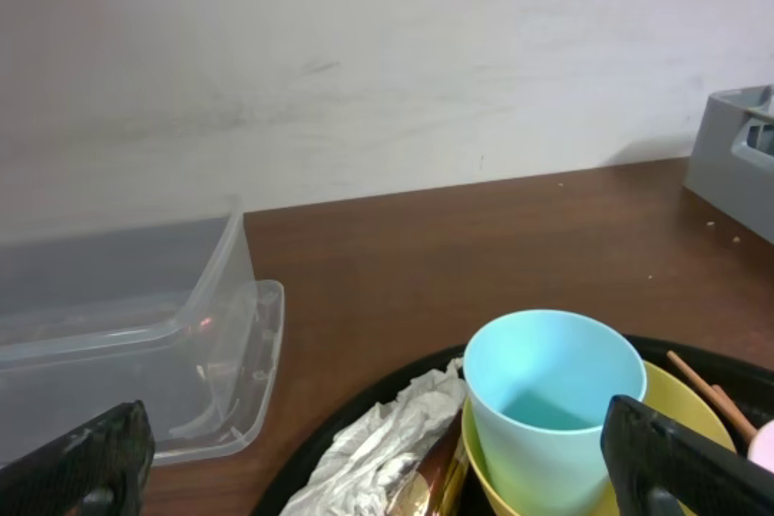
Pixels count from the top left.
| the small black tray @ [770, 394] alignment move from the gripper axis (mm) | right 226, down 117 |
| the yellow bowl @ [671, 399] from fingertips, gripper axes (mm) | right 149, down 97, forward 112 |
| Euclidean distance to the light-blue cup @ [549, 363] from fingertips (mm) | 176 |
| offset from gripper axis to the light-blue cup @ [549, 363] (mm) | right 88, down 85 |
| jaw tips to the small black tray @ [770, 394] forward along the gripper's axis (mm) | 136 |
